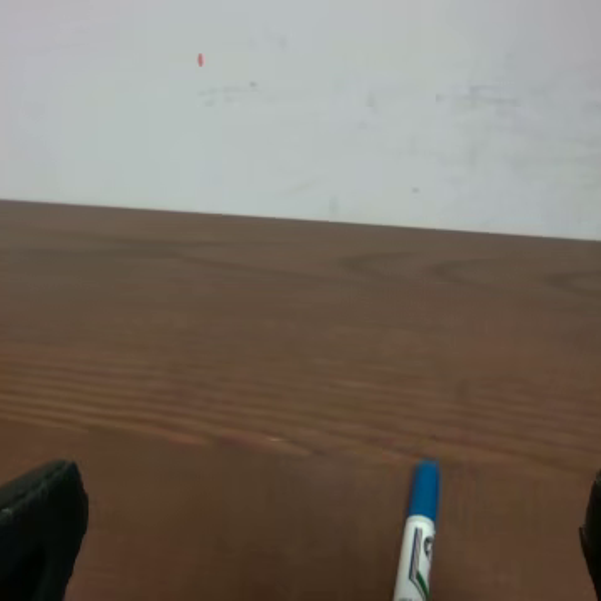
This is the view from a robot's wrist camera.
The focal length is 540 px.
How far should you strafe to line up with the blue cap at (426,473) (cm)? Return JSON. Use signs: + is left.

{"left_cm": -5.3}

